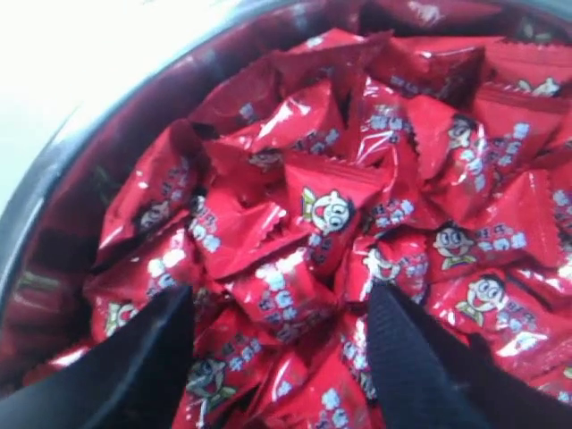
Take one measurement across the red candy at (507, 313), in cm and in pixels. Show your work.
True span ≈ 1.9 cm
Edge pixels: (487, 341), (523, 291)
Span in pixels = √((523 - 487)² + (341 - 291)²) = 62 px
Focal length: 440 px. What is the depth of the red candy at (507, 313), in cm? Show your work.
Distance from the camera = focal length · true span / span in pixels = 440 · 1.9 / 62 = 13.5 cm
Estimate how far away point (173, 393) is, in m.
0.10
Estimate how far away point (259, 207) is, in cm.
12.8
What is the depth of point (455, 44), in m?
0.13
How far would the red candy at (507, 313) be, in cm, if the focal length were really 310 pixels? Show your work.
Distance from the camera = focal length · true span / span in pixels = 310 · 1.9 / 62 = 9.5 cm
